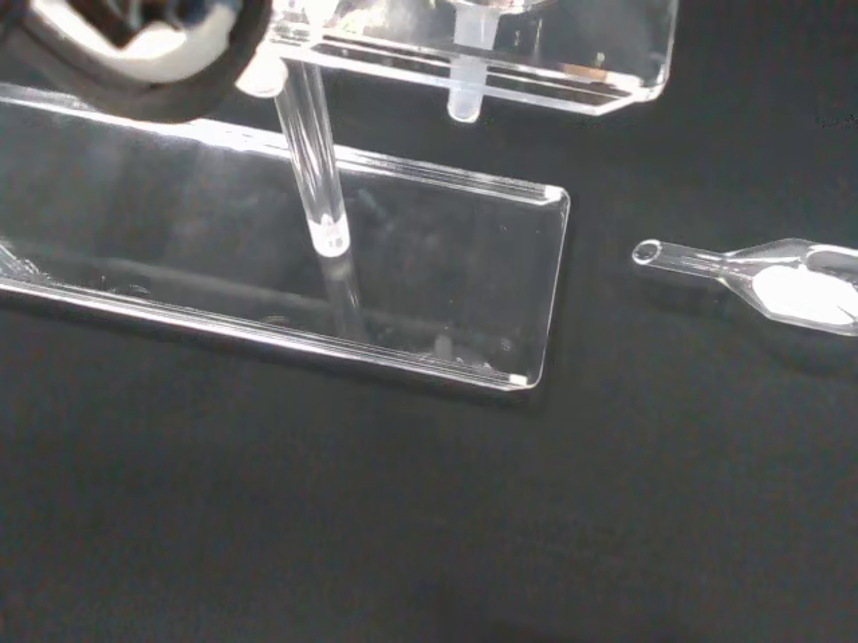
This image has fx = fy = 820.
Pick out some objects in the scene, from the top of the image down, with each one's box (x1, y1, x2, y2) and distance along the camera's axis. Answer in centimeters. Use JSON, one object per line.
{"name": "clear plastic tray", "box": [267, 0, 678, 115], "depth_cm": 17.7}
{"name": "translucent plastic tube", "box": [448, 5, 501, 123], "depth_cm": 18.0}
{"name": "translucent plastic tube", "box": [275, 63, 350, 259], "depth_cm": 25.9}
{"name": "clear plastic tray", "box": [0, 84, 570, 391], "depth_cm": 36.6}
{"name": "clear glass flask", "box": [633, 238, 858, 336], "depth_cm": 35.4}

